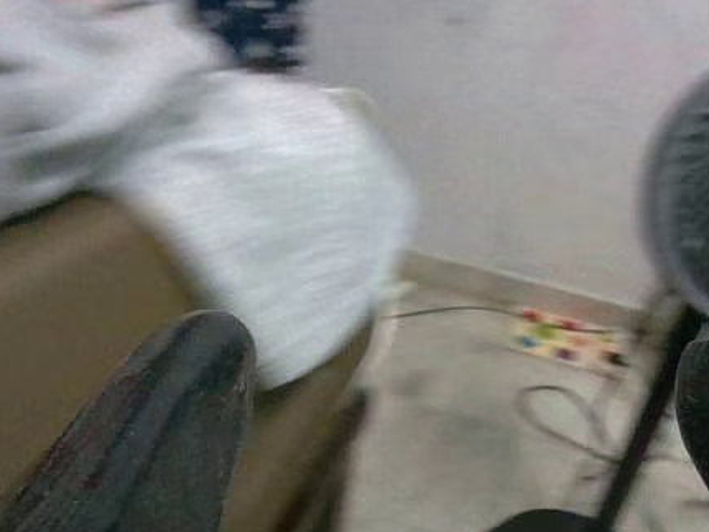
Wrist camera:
I'd like the distance from the camera to point 71,221.
1: 71 millimeters 2: 139 millimeters 3: 526 millimeters 4: 270 millimeters
4
I'd like the distance from the camera to point 681,409.
1: 302 millimeters 2: 97 millimeters 3: 207 millimeters 4: 141 millimeters
2
I'd like the distance from the camera to point 32,236.
1: 255 millimeters 2: 81 millimeters 3: 143 millimeters
1
